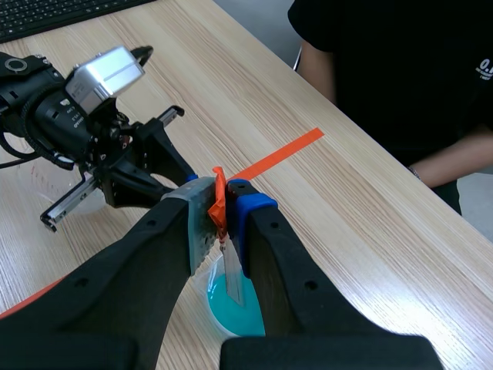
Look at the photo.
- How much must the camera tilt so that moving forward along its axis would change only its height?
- about 29°
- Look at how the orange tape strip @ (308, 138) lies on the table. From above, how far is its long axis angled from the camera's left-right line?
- about 35°
